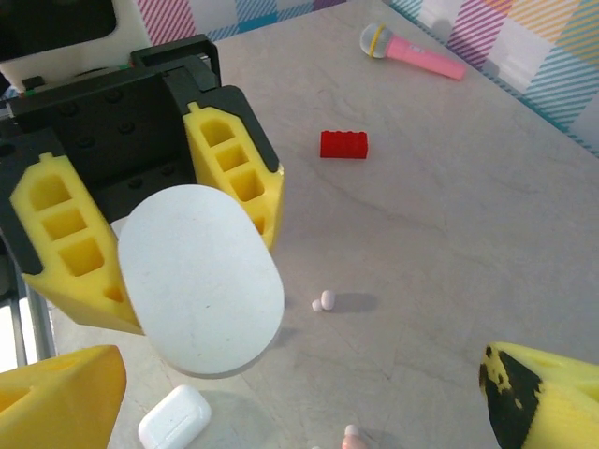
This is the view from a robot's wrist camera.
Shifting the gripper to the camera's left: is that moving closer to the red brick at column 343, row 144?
no

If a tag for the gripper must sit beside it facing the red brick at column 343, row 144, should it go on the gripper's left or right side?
right

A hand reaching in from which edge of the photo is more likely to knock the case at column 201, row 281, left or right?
left

